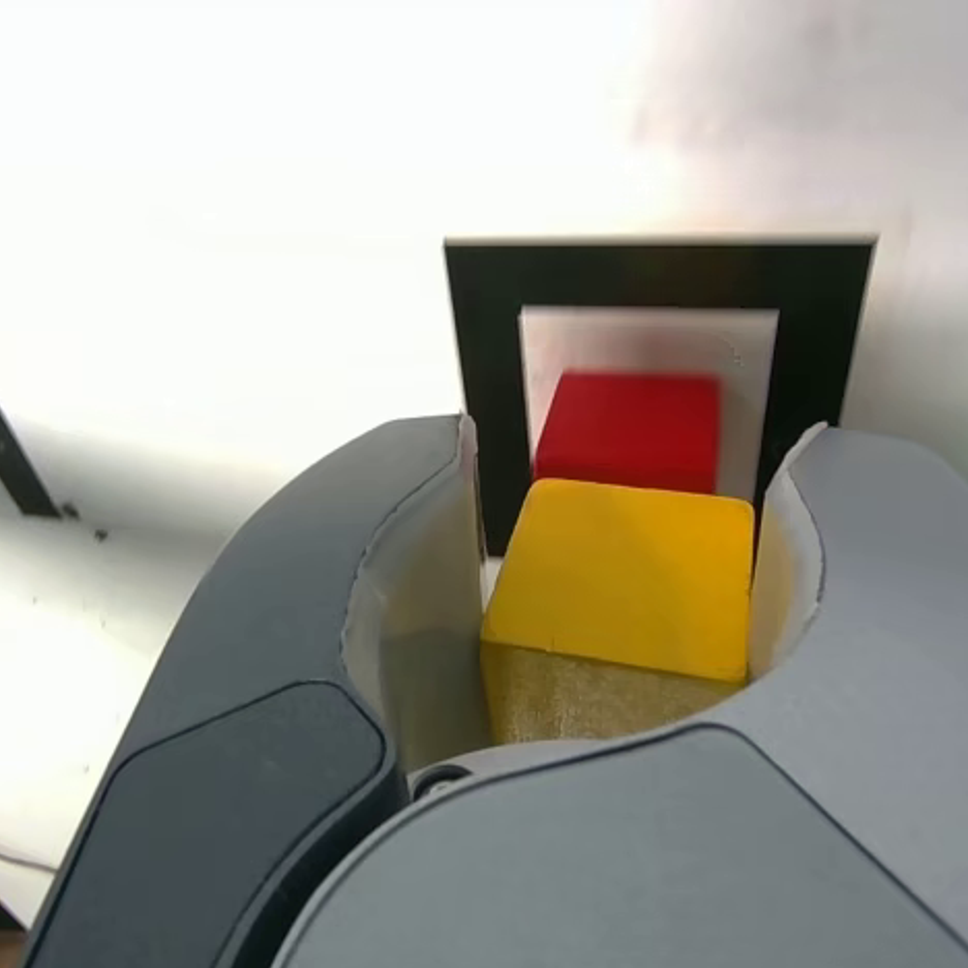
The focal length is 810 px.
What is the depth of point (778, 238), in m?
0.17
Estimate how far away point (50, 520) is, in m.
0.31
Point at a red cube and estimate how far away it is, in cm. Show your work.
Pixel: (625, 429)
Endpoints: (546, 421), (719, 436)
Apparent span = √((719 − 546)² + (436 − 421)²) = 174 px
Actual span ≈ 3.9 cm
Depth = focal length × actual span ÷ apparent span = 810 × 3.9 ÷ 174 = 18.2 cm
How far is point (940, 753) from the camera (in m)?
0.06
